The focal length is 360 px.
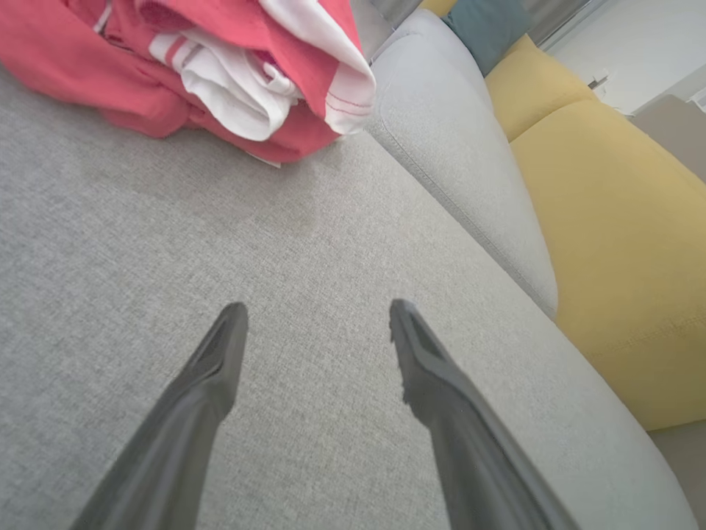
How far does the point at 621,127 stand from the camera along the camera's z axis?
1136 mm

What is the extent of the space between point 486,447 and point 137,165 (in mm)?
175

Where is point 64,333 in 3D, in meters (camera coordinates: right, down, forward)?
(-0.097, 0.023, 0.110)

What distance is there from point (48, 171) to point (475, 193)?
0.617 meters

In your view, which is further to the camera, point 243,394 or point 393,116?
point 393,116

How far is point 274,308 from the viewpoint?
0.171m

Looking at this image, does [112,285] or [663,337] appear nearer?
[112,285]

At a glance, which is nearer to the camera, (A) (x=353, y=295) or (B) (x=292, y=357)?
(B) (x=292, y=357)

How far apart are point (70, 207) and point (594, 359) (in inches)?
32.86

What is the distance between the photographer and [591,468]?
31.6 centimetres

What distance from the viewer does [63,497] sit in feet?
0.303

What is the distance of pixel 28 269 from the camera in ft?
0.364

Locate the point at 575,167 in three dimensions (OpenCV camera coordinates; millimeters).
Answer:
(645, -284, 1112)

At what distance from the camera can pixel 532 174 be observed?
4.102ft

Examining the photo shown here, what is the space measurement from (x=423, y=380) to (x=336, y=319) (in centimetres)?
11.8

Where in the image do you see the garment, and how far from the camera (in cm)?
(198, 71), 14.9 cm

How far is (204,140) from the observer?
0.643 ft

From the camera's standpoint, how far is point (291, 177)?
0.233 meters
